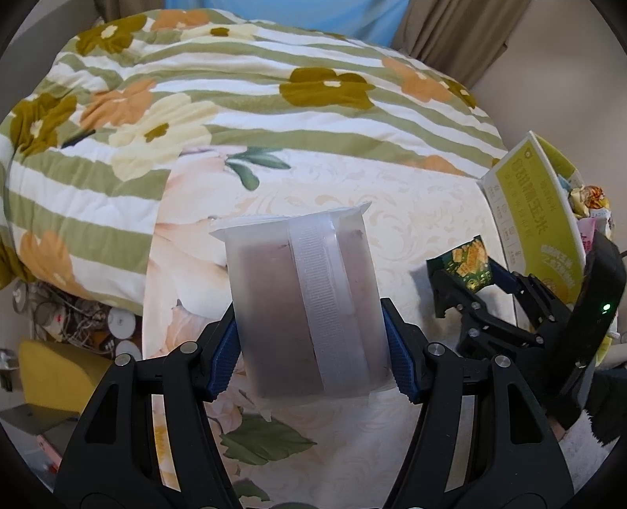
In this photo, of the spot at (467, 70) and the striped floral quilt at (235, 97), the more distant one is the spot at (467, 70).
When the spot at (345, 422) and the frosted translucent packet at (302, 306) are compared by distance to the camera, the closer is the frosted translucent packet at (302, 306).
The z-distance from the camera to the spot at (401, 374) is 7.7 centimetres.
Out of the spot at (409, 344) and the spot at (180, 217), closest to the camera is the spot at (409, 344).
The spot at (202, 140) sits 42.9 centimetres from the camera.
The spot at (404, 296) is at a depth of 20.6 centimetres.
